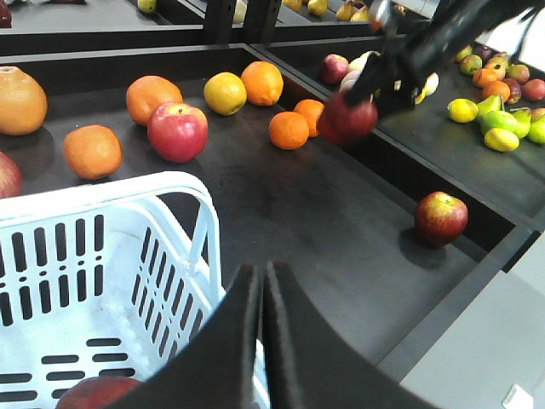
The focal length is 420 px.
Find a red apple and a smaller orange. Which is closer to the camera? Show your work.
Red apple: at (176, 125), depth ≈ 63.3 cm
Smaller orange: at (288, 127), depth ≈ 76.1 cm
Compare the depths: 63.3 < 76.1
Answer: red apple
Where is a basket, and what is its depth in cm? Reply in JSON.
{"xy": [108, 289], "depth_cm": 44.5}
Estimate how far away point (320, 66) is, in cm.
113.1
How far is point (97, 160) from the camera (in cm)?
56.7
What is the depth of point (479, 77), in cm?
139.4
